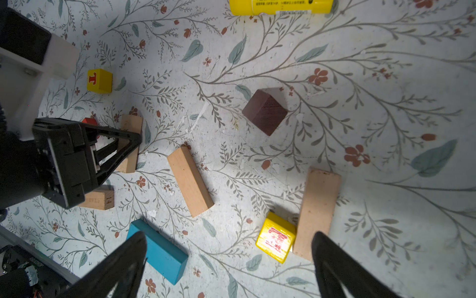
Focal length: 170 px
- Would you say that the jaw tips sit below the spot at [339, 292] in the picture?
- no
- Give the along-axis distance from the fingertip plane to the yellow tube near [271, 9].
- 138 millimetres
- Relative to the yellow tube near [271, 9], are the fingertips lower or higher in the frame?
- lower
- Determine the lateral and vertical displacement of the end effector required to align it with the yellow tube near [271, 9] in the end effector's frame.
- right 44 millimetres, up 125 millimetres
